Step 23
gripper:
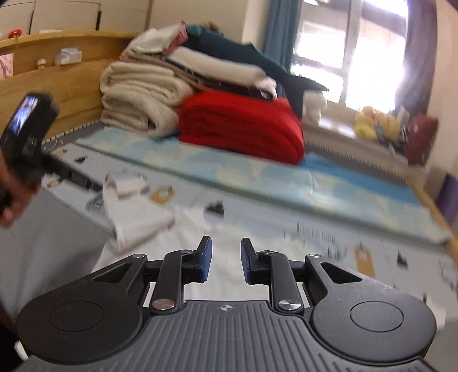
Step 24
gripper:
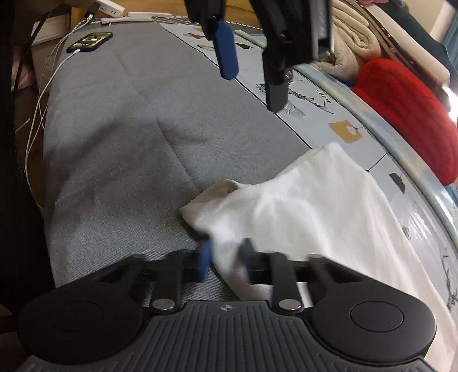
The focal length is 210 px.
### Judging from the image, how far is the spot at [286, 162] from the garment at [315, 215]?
9.2 centimeters.

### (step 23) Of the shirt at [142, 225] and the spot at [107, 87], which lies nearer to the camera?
The shirt at [142, 225].

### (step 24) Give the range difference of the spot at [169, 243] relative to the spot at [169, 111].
-10.6 centimeters.

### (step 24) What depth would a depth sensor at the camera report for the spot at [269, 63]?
11.6 centimeters.

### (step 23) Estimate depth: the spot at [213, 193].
68.6 centimeters.

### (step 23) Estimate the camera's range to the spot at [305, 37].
166.5 centimeters.

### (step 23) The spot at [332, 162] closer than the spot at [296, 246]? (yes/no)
No.

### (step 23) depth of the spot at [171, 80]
91.9 centimeters.

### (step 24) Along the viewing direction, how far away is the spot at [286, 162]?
27.4 centimeters.

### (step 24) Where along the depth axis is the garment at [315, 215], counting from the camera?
20.8 centimeters.

